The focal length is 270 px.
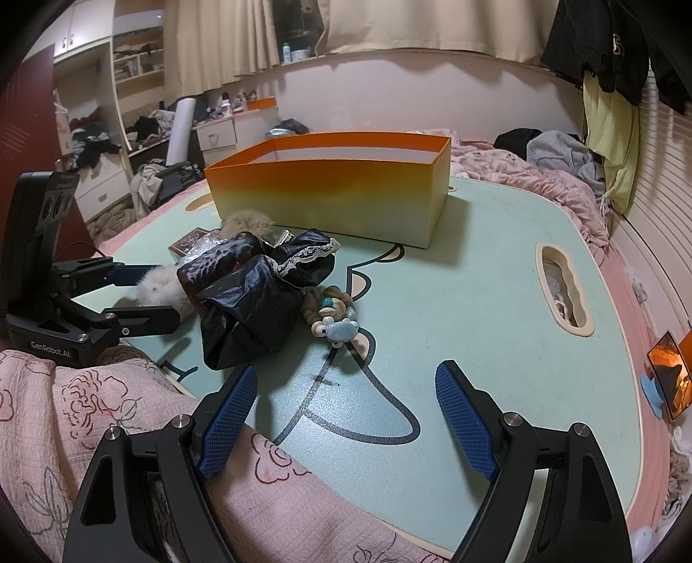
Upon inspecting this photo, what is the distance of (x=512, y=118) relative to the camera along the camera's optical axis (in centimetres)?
93.9

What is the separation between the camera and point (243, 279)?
0.129m

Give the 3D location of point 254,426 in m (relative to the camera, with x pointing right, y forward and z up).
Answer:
(-0.044, 0.111, -0.063)

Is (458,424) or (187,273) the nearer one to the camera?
(458,424)

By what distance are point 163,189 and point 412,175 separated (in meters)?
1.892

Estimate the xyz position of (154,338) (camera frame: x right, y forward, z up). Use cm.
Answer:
(-14.2, 15.9, -3.2)

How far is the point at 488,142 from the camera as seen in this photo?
1090mm

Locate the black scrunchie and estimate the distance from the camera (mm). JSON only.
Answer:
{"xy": [255, 295], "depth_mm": 120}

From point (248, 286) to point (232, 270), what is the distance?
3.2 cm

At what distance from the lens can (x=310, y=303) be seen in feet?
0.475

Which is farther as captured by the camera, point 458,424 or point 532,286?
point 532,286

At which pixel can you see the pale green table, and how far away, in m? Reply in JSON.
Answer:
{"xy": [475, 282], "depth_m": 0.168}

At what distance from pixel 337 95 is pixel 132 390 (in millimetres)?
1729

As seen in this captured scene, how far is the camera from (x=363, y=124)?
4.454ft

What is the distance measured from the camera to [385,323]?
151 mm

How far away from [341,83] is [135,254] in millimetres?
1549

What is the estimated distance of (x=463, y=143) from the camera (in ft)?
3.574

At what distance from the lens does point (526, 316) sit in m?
0.140

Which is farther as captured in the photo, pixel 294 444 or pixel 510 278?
pixel 510 278

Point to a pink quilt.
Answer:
(108,412)

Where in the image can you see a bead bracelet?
(331, 312)
